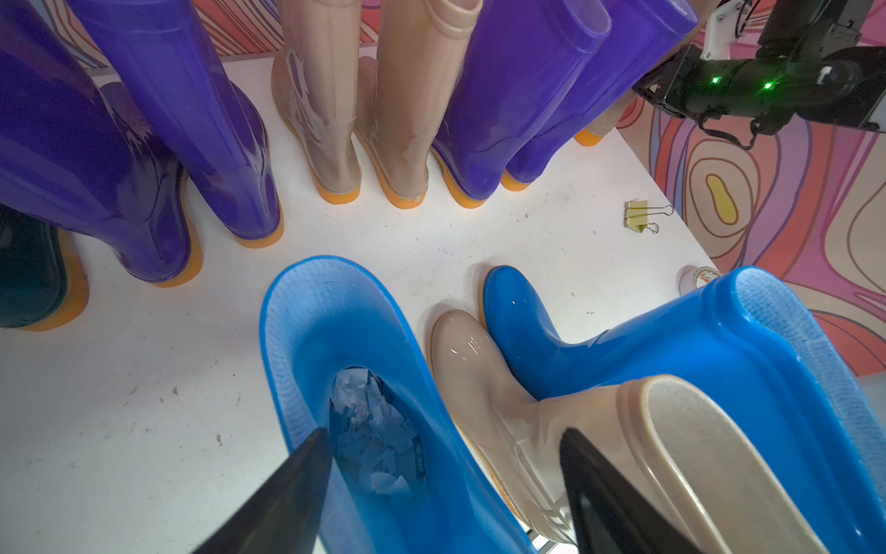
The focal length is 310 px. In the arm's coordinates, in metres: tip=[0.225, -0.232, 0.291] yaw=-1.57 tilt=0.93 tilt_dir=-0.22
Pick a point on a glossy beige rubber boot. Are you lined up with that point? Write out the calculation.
Glossy beige rubber boot: pixel (407, 83)
Where the gripper would land if it went straight down: (386, 434)
Gap right in the image ≈ -0.010 m, after correcting for the viewing angle (in raw pixels, the point is right of the landing spot)
Gap up in the image ≈ 0.266 m
Image right, in the arm's axes = (cos(yaw), sin(yaw)) = (cos(-1.57), sin(-1.57)) = (0.001, -1.000)
Image up, in the arm's axes = (-sin(yaw), cos(yaw)) = (1.000, 0.001)
Move = gap right * image right + gap up * image up = -0.010 * (0.001, -1.000) + 0.266 * (1.000, 0.001) = (0.266, 0.010) m
New position = tip + move = (0.225, -0.232) + (0.266, 0.010) = (0.491, -0.222) m
Distance to move = sqrt(0.266^2 + 0.010^2) = 0.266 m
Lined up (within 0.02 m)? 0.266 >= 0.02, so no
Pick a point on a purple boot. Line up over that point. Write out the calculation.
Purple boot: pixel (90, 174)
Where the gripper would land if it went straight down: (386, 434)
Gap right in the image ≈ -0.207 m
Gap up in the image ≈ 0.143 m
Image right, in the arm's axes = (cos(yaw), sin(yaw)) = (cos(-1.57), sin(-1.57)) = (0.001, -1.000)
Image up, in the arm's axes = (-sin(yaw), cos(yaw)) = (1.000, 0.001)
Move = gap right * image right + gap up * image up = -0.207 * (0.001, -1.000) + 0.143 * (1.000, 0.001) = (0.143, 0.207) m
New position = tip + move = (0.225, -0.232) + (0.143, 0.207) = (0.368, -0.025) m
Distance to move = sqrt(0.143^2 + 0.207^2) = 0.252 m
Already lined up (within 0.02 m)? 0.252 >= 0.02, so no
